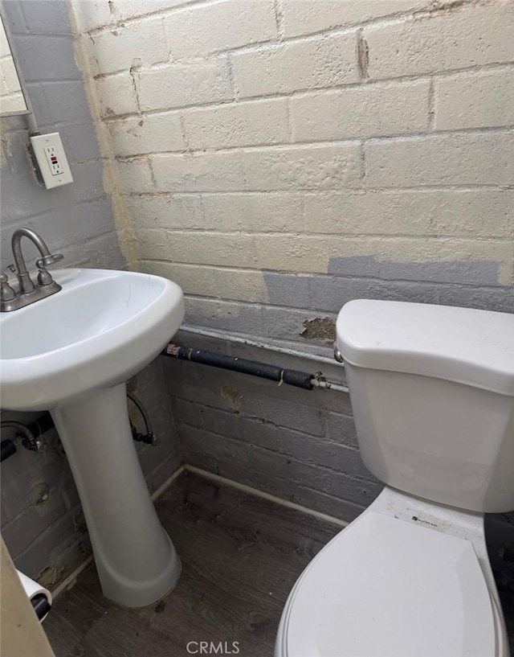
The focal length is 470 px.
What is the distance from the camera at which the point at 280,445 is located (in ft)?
4.75

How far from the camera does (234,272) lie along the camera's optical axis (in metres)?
1.28

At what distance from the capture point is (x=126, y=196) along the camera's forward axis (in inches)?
53.8

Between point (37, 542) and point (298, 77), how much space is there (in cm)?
132

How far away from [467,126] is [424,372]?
0.46 metres

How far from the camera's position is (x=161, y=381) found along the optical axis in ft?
5.28

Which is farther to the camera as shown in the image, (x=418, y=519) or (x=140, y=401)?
(x=140, y=401)

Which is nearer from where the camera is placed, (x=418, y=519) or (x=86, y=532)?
(x=418, y=519)

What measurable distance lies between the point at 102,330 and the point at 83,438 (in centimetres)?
26

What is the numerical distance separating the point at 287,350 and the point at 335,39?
0.72 metres

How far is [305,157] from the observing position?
3.39 ft

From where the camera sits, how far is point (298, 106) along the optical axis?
100 centimetres

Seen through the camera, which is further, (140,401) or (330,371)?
(140,401)

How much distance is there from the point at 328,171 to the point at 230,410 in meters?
0.81

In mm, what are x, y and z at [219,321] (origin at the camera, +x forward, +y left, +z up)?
(1377, 109, 21)

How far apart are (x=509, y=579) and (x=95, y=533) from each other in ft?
3.50

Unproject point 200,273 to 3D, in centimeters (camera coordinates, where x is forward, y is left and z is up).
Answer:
(134, 16, 16)

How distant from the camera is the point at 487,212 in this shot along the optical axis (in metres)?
0.91

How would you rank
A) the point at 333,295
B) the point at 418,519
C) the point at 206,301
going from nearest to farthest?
the point at 418,519
the point at 333,295
the point at 206,301

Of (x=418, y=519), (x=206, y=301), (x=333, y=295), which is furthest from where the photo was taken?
(x=206, y=301)

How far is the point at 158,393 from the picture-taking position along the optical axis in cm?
160

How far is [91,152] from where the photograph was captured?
1281mm

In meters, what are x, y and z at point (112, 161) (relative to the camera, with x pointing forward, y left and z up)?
(1.33, 0.41, 0.47)
